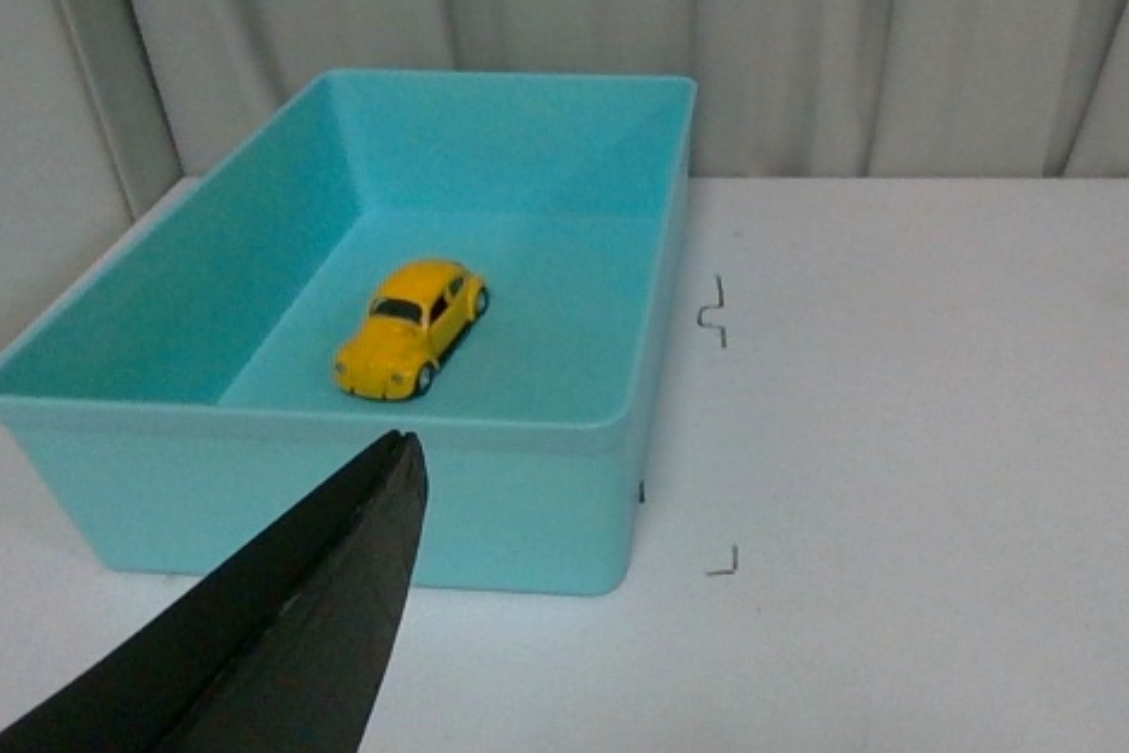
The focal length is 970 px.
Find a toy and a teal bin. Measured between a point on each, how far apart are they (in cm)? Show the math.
Toy: pixel (425, 307), depth ≈ 48.0 cm
Teal bin: pixel (206, 365), depth ≈ 48.2 cm
Gap across the image ≈ 11.6 cm
Depth gap = 48.2 - 48.0 = 0.2 cm
Total distance = √(gap across the image² + depth gap²) = √(11.6² + 0.2²) = 11.6 cm
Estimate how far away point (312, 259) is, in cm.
58.0
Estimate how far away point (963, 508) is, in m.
0.435
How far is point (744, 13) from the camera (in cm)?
59.2
